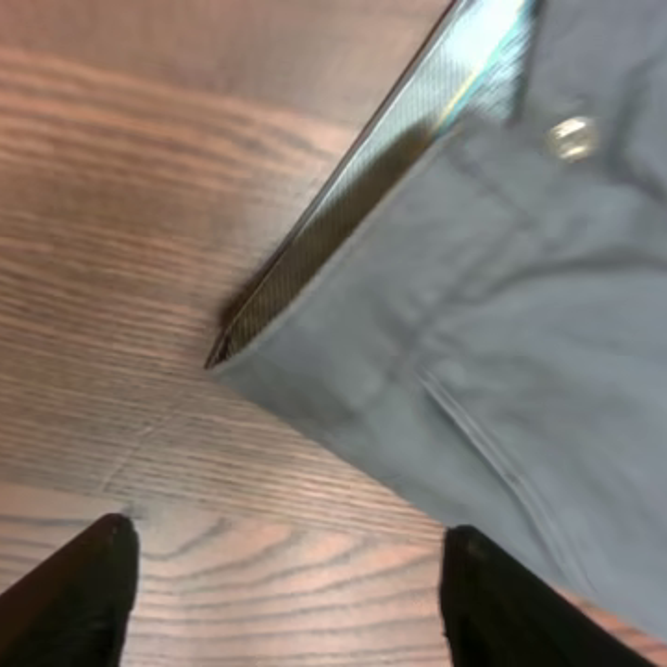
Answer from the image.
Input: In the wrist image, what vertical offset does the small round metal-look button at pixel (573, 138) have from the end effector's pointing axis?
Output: 39 millimetres up.
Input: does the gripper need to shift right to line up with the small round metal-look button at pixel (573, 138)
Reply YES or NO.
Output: YES.
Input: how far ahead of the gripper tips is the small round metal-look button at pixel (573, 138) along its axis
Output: 170 millimetres.
